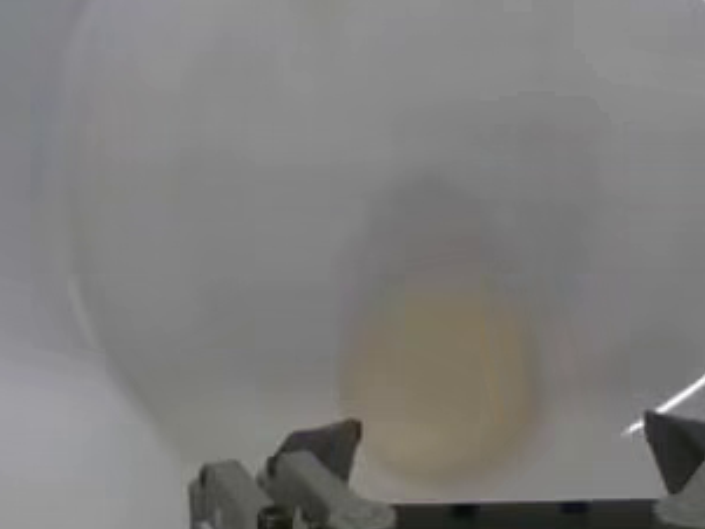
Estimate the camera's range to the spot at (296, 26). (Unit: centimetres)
Roughly 32.0 centimetres from the viewpoint.
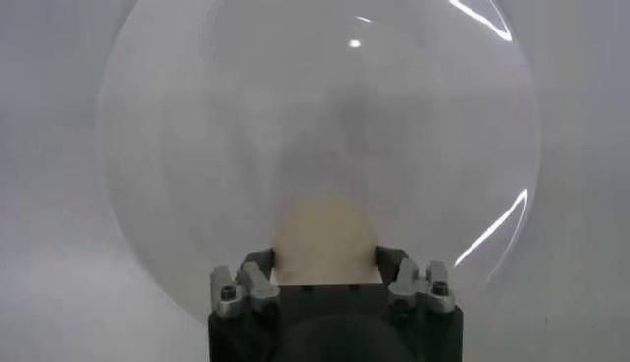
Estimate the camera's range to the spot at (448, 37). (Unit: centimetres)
Roughly 24.6 centimetres from the viewpoint.
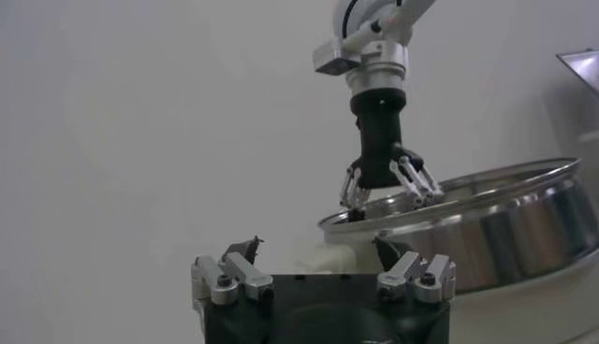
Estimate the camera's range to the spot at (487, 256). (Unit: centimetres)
Roughly 23.9 centimetres from the viewpoint.
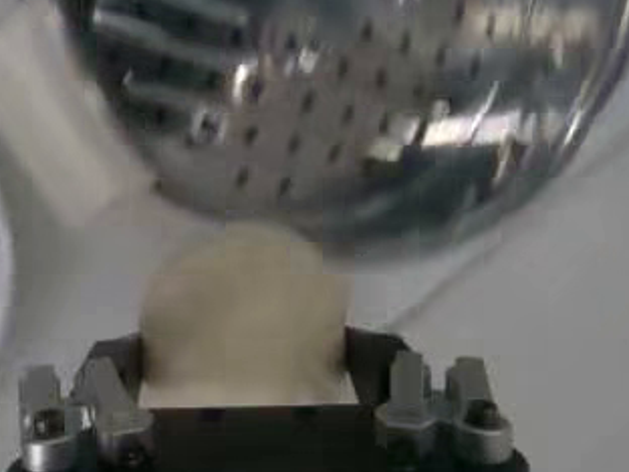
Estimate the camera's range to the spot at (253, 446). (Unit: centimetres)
Roughly 14.8 centimetres from the viewpoint.
